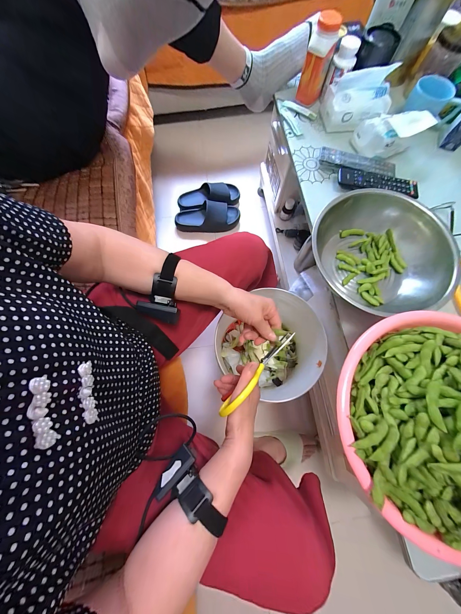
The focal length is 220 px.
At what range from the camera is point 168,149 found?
1126 millimetres

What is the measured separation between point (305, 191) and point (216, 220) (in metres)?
0.487

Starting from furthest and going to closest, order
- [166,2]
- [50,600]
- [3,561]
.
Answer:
[166,2] > [50,600] > [3,561]

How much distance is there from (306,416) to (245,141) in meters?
1.223

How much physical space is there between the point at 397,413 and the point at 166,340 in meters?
0.394

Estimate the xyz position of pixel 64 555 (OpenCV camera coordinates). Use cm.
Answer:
(-14.0, 21.0, 18.4)

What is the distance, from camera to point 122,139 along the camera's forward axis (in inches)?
22.94

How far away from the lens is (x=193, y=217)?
0.942 m

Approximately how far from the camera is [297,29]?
1.832 ft

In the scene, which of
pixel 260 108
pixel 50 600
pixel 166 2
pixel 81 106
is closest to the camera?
pixel 50 600

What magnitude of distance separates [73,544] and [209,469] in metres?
0.159

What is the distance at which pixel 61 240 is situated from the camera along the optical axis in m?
0.246

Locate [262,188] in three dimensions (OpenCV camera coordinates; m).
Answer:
(0.147, -0.543, 0.995)

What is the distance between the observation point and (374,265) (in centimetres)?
46.9

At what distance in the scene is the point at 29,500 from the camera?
0.497 feet

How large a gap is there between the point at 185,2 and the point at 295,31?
0.459m

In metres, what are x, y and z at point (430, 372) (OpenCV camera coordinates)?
(0.285, 0.094, 0.312)

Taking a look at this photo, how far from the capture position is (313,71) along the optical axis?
0.547 meters

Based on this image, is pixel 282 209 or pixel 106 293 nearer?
pixel 106 293

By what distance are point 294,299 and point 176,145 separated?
3.528ft

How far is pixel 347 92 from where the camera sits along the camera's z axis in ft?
1.766

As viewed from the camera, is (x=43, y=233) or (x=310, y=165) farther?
(x=310, y=165)
